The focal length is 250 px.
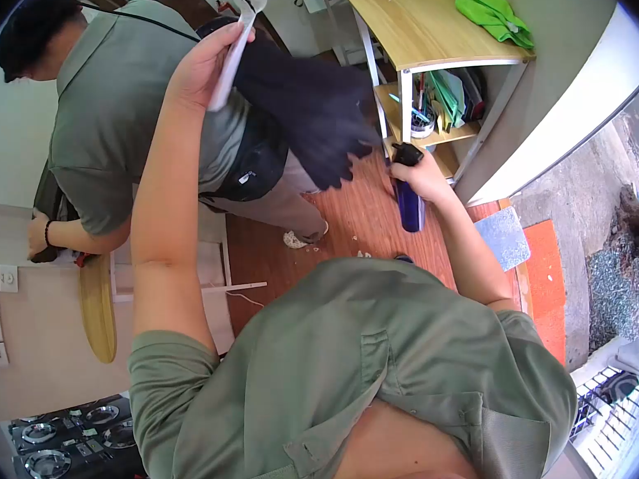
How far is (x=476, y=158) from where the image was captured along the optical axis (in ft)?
2.378

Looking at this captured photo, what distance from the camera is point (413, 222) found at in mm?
455

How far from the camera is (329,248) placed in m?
1.316

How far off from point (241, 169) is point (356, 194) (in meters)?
0.858

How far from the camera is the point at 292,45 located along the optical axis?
1.334 m

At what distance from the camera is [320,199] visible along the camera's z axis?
1349 mm

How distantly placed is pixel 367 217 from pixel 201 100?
43.98 inches

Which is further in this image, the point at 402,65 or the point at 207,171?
the point at 207,171

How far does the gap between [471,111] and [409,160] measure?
17.53 inches

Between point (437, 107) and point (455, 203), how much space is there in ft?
1.360

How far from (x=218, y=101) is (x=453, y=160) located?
1001 mm

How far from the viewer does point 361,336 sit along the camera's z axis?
226 millimetres

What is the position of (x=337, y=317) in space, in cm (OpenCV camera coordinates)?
(1.8, 7.8, 24.4)

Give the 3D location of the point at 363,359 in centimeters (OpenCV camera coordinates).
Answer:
(3.9, 10.6, 20.4)

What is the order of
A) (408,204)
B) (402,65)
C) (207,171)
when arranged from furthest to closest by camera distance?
(207,171)
(408,204)
(402,65)

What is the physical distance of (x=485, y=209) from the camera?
1080 millimetres

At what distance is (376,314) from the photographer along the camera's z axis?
0.807 ft

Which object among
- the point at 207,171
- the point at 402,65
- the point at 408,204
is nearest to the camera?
the point at 402,65

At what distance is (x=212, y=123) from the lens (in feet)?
1.493

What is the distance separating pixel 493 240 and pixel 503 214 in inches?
4.80

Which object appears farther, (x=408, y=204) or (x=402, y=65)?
(x=408, y=204)

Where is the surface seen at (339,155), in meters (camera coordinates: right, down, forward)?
(0.037, -0.156, 0.449)
